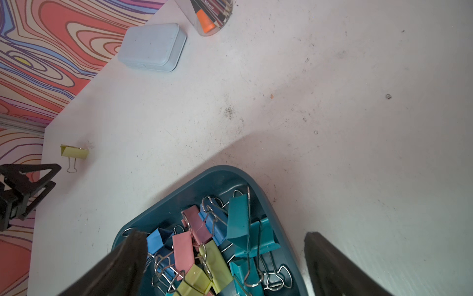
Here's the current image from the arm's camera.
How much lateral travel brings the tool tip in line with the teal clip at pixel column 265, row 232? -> About 1.6 inches right.
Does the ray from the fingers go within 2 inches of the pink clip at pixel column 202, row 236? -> No
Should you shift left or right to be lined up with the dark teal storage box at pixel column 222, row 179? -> Looks like left.
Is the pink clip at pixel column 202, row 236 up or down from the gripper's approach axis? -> Shift down.
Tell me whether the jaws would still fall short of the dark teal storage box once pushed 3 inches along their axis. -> Yes
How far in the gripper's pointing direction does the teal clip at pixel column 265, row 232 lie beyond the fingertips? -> I'd say 2.8 inches.
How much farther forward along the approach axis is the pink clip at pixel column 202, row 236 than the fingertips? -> 3.6 inches or so.
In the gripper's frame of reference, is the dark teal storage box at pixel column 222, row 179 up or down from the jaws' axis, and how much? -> Shift 1.6 inches down.
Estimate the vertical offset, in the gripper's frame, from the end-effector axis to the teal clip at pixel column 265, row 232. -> You'd move 3.2 inches down.
